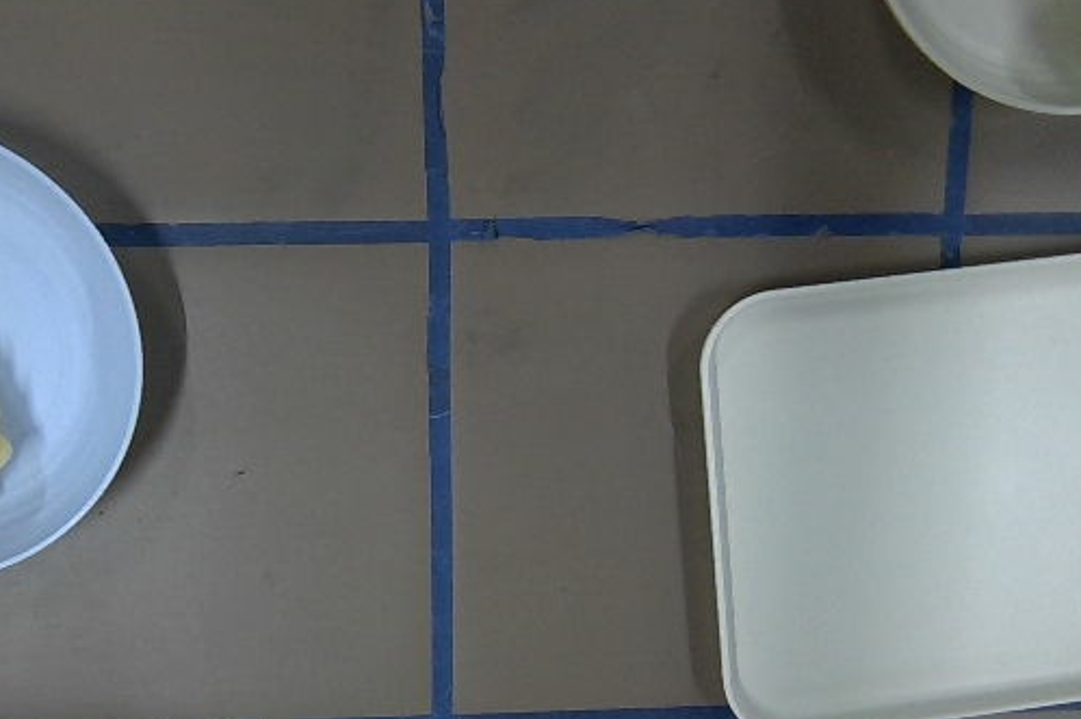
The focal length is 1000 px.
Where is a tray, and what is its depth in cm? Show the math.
Pixel: (926, 434)
Edge pixels: (915, 275), (952, 718)
Size in pixels = sqrt((952 - 915)^2 + (718 - 275)^2) = 445 px
Real size ≈ 22.4 cm
Distance = focal length * real size / size in pixels = 1000 * 22.4 / 445 = 50.3 cm
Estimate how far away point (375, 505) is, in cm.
47.3
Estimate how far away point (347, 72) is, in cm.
43.8
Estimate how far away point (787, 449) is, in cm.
47.7
